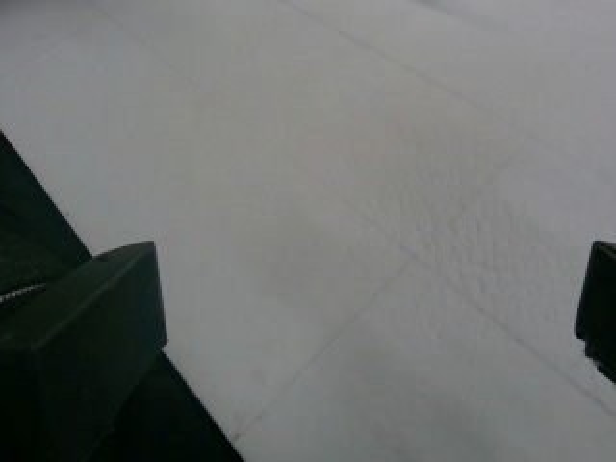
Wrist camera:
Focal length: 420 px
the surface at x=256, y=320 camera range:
7.4 inches
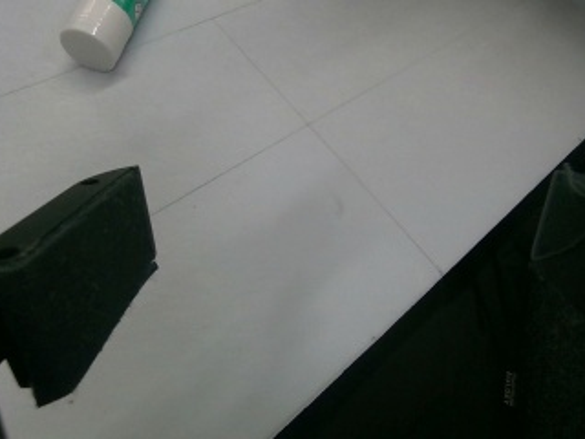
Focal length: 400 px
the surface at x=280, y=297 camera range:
7.0 inches
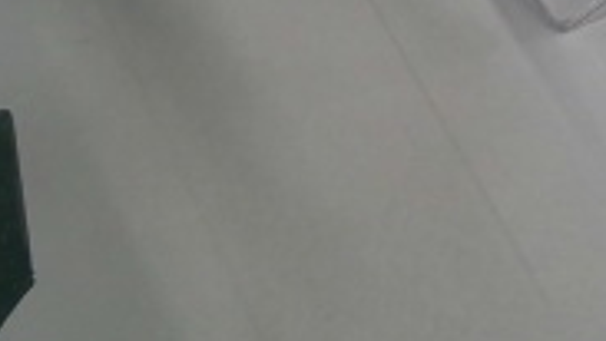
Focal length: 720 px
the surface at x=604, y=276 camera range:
9.9 inches
